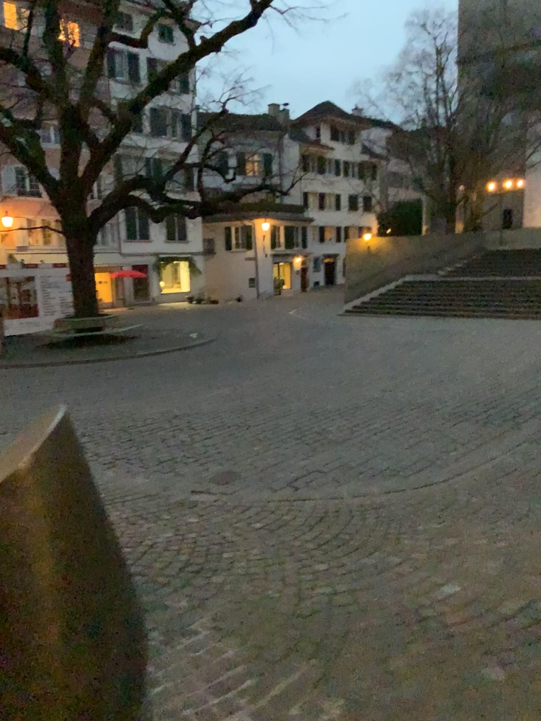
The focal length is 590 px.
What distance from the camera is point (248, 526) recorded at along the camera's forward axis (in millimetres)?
4148

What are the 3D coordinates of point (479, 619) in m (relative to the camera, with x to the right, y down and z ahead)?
(0.97, 1.23, 2.75)

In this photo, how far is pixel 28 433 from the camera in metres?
1.73

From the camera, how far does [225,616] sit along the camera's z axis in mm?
2850

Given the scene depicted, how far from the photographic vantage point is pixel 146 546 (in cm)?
376

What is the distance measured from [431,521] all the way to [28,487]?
10.5 ft

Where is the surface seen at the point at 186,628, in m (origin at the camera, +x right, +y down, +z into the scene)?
(-0.38, 1.27, 2.74)

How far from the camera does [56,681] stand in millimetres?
1564

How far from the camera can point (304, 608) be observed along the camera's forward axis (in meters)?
2.93

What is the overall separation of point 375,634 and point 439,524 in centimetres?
156

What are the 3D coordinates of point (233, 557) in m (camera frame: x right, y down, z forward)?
(-0.21, 1.23, 3.58)

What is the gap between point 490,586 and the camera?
3.08m

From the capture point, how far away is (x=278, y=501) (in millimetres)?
4770

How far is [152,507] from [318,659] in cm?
236

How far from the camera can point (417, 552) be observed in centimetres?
360
